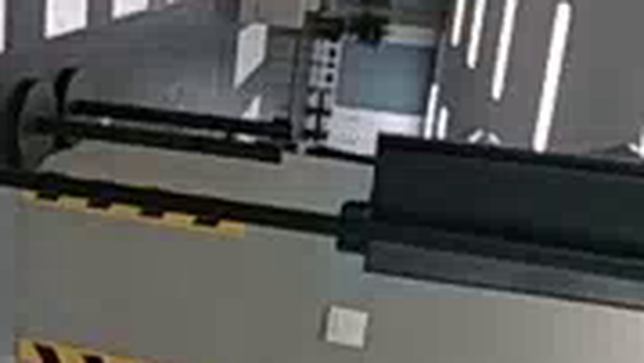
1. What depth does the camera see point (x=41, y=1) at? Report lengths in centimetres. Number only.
252.1
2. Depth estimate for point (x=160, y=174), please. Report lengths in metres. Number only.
2.758
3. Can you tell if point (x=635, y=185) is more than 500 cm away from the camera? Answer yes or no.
No
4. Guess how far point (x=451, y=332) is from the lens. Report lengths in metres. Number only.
2.629
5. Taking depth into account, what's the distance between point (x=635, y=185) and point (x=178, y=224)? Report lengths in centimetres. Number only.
140.5
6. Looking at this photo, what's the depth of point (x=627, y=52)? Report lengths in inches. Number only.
195.2
